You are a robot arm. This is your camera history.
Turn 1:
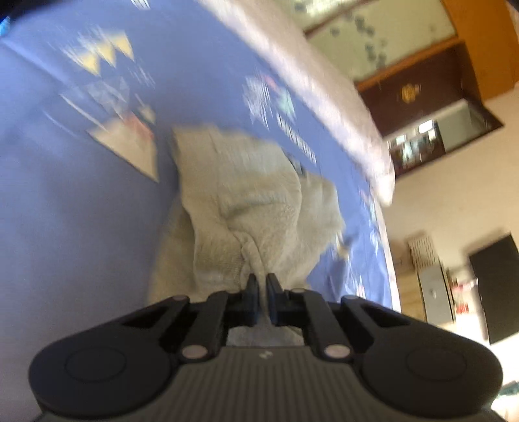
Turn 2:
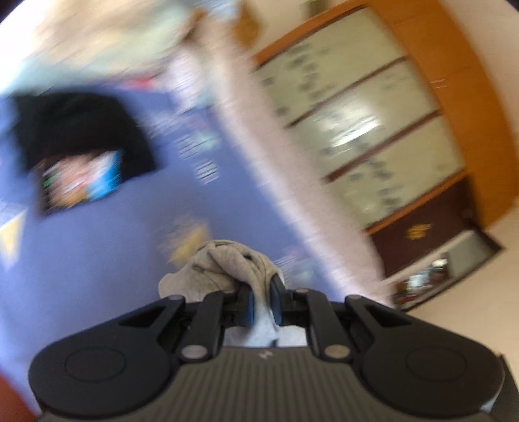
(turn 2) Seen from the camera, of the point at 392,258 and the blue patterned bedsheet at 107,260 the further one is the point at 392,258.
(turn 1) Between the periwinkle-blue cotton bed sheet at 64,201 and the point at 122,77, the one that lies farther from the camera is the point at 122,77.
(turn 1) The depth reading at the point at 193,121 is 32 centimeters.
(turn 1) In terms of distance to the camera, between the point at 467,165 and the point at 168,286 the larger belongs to the point at 467,165.
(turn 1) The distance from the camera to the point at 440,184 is 179 centimeters.
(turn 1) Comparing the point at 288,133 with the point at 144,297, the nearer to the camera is the point at 144,297.
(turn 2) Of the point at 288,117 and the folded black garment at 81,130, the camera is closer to the folded black garment at 81,130.
